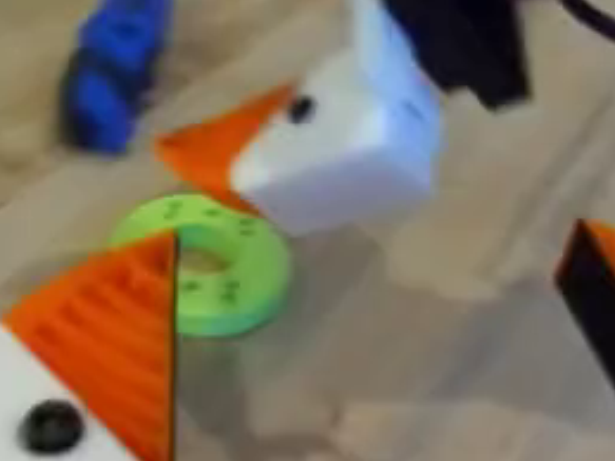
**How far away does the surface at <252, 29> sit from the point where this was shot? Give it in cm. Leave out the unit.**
64.7

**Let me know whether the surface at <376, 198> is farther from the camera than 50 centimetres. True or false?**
false

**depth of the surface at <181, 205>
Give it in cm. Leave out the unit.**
45.3

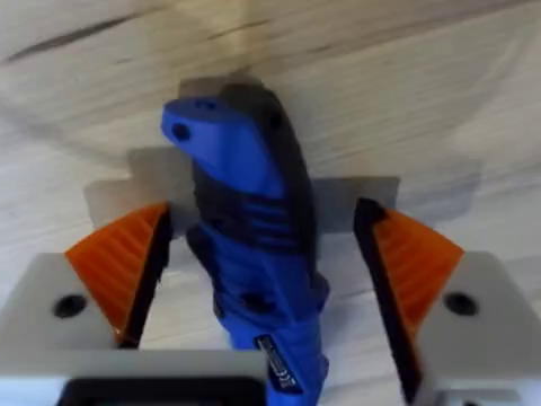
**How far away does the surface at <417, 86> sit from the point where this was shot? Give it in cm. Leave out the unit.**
17.4

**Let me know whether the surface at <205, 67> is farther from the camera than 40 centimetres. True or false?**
false

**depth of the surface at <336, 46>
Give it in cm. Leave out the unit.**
16.0

